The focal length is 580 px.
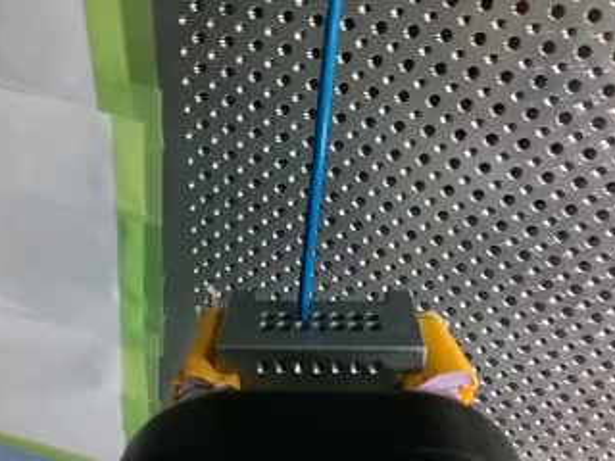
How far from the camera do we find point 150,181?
459 mm

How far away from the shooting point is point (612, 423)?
0.460m

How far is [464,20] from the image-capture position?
1.147 feet

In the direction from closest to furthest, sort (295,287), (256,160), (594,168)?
(594,168) < (256,160) < (295,287)

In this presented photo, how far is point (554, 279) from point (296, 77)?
0.757ft

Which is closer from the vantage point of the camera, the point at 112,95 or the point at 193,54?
the point at 193,54

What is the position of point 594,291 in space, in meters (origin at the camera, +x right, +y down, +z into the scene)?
(0.204, 0.043, 0.410)

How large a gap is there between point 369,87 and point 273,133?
7.7 centimetres

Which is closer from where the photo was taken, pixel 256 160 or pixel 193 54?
pixel 193 54

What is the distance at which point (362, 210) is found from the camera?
16.75 inches

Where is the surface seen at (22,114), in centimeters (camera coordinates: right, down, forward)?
(-22.5, -9.1, 46.2)

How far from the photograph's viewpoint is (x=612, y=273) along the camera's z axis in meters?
0.404

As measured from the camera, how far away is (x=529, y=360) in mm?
452

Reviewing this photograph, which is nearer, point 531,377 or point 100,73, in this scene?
point 100,73

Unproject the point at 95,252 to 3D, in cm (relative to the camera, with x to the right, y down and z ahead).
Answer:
(-18.8, 2.0, 51.4)

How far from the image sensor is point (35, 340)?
0.600m

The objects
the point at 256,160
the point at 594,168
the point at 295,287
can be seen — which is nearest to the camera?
the point at 594,168

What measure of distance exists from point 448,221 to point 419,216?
21 mm

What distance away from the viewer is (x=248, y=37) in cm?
38.6

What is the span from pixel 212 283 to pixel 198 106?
0.156 meters

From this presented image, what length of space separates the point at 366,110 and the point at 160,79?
5.84 inches

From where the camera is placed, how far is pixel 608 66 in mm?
342

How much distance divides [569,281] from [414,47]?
0.198 m
